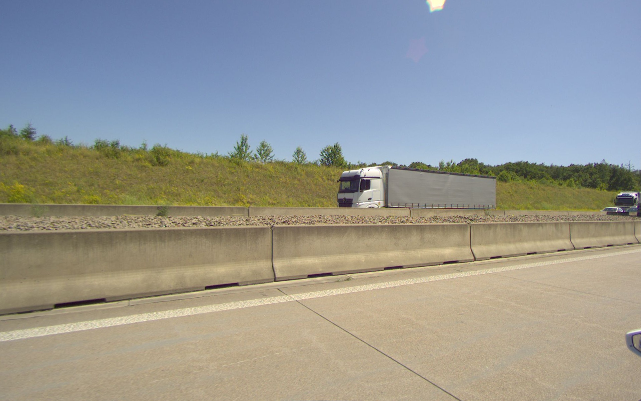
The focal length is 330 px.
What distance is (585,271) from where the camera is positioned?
7.68 metres

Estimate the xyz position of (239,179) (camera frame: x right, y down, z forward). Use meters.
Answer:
(-8.23, -2.22, 32.64)

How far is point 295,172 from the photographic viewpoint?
37.6 metres

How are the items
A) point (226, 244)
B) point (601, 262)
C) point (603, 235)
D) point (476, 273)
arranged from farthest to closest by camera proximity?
point (603, 235), point (601, 262), point (476, 273), point (226, 244)

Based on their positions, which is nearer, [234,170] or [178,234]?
[178,234]

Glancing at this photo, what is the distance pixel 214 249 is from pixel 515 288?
5.47m

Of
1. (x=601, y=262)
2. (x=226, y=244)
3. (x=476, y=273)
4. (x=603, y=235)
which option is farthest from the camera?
(x=603, y=235)

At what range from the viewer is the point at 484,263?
853 cm

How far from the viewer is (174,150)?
3339cm

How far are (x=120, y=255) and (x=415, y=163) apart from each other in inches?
2153

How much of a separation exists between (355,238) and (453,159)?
55.1m

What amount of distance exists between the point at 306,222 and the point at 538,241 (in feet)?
28.2

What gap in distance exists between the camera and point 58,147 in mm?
27601

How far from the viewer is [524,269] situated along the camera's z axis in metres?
7.93

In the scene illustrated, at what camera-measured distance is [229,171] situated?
3322 centimetres

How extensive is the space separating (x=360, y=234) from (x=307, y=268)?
60.9 inches

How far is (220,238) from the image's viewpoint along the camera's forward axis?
5904 mm

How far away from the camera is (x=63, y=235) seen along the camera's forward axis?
15.4ft

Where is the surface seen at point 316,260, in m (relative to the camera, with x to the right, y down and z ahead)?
(-0.13, 1.15, 6.85)

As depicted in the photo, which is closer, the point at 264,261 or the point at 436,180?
the point at 264,261

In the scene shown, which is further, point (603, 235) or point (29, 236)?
point (603, 235)

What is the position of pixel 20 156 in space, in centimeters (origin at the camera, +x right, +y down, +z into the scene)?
(-2337, -343, 2540)

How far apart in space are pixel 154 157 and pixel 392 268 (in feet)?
96.3
